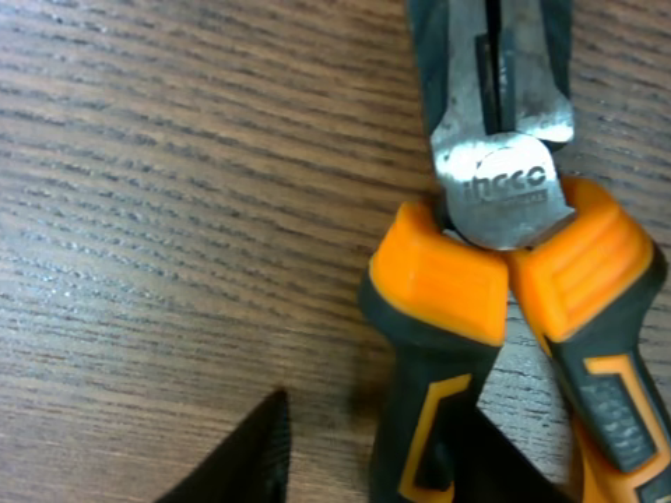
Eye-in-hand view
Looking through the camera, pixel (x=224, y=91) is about 0.069 m away.
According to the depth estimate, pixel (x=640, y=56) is 0.063 m from the camera.
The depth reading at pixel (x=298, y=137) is 0.071 m.
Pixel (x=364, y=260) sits 0.080 m from the camera.
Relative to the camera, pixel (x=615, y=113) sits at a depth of 0.066 m.
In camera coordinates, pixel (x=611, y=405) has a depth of 0.064 m.
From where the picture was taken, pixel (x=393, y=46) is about 0.064 m away.
